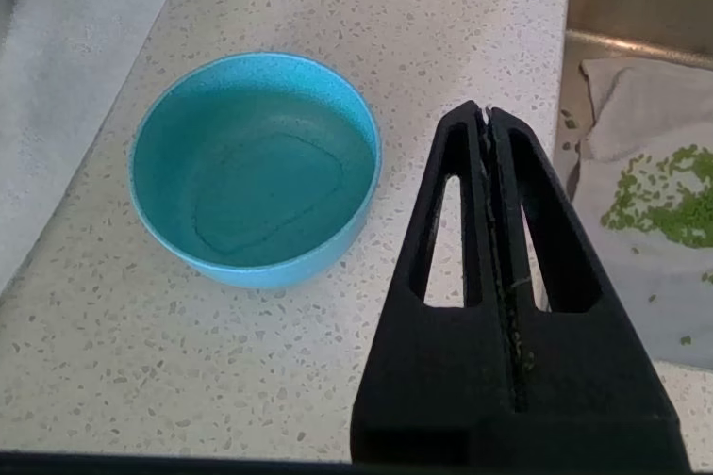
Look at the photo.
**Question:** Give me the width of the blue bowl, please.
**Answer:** 0.111 meters

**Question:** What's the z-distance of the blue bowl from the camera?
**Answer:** 0.316 meters

